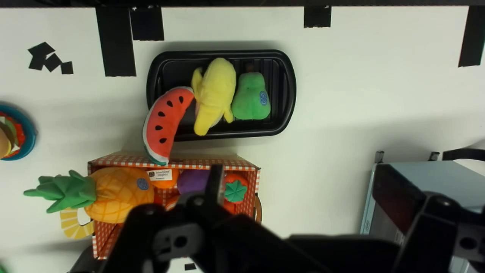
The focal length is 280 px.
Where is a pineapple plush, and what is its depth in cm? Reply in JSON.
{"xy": [110, 192], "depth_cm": 37.9}
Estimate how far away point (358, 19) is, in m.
0.487
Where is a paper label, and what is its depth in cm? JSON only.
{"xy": [157, 174], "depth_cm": 46.7}
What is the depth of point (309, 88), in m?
0.518
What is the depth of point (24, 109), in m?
0.462
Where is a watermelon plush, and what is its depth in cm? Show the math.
Location: (171, 105)
Endpoints: (150, 157), (178, 87)
Apparent span = √((178 - 150)² + (157 - 87)²) = 75 px
True span ≈ 11.8 cm
Depth = focal length × true span / apparent span = 280 × 11.8 / 75 = 44.1 cm
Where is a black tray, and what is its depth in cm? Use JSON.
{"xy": [174, 65], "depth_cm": 46.3}
